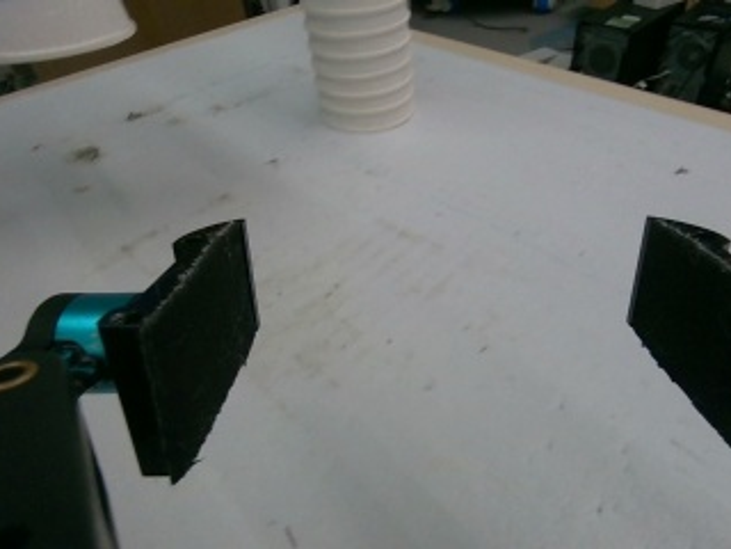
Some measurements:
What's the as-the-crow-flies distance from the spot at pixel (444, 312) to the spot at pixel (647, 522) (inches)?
4.8 in

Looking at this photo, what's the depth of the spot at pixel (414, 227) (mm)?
299 mm

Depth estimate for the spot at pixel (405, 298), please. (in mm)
256 mm

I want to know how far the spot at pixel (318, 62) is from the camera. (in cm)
37.3 cm

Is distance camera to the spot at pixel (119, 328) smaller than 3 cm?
Nope

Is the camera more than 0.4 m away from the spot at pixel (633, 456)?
Nope

